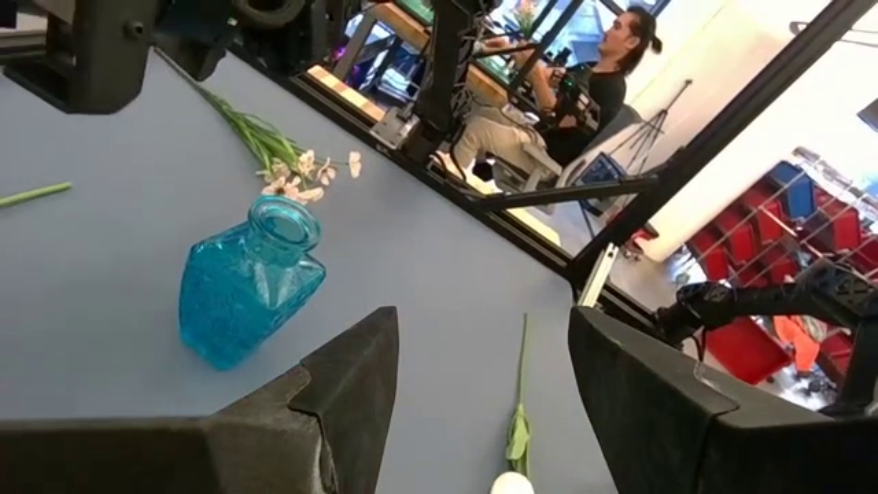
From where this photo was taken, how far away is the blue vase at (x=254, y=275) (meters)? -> 0.268 m
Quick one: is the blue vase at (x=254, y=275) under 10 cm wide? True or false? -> True
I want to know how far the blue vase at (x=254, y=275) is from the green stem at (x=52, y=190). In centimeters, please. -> 21.2 cm
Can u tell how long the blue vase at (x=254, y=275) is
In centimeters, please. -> 12.7 cm
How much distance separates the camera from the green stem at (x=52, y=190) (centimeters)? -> 34.2 cm
